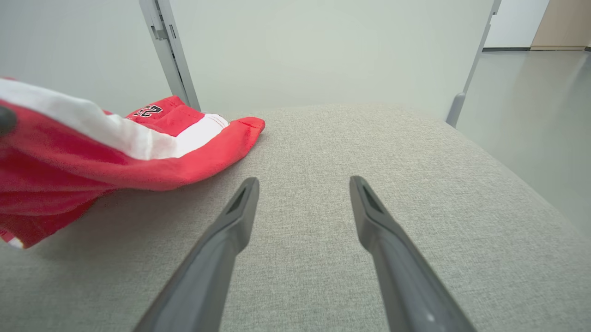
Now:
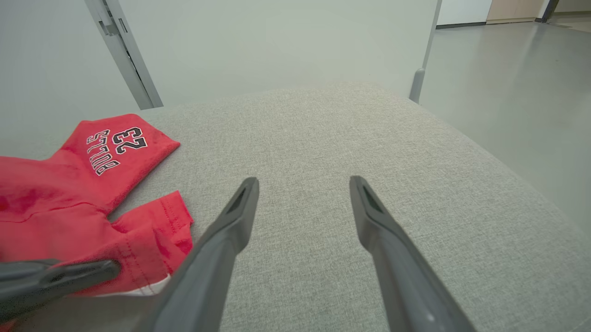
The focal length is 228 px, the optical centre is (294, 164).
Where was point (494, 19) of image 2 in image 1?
[539, 45]
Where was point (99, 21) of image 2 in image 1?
[152, 26]
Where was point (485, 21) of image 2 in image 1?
[529, 47]
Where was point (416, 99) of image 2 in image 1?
[453, 124]
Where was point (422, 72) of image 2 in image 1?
[462, 96]
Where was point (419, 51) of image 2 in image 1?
[461, 76]
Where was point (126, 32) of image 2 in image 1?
[175, 38]
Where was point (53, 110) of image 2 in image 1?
[99, 104]
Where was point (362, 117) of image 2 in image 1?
[404, 145]
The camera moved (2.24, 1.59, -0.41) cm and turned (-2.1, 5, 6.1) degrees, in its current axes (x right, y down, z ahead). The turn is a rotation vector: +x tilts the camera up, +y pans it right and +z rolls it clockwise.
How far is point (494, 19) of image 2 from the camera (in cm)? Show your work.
Match in image 1: (539, 45)
Lens distortion: too large to triangulate
Estimated depth ~ 295.3 cm
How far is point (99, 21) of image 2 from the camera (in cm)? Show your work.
Match in image 1: (152, 26)
Lens distortion: too large to triangulate
Estimated depth ~ 56.9 cm
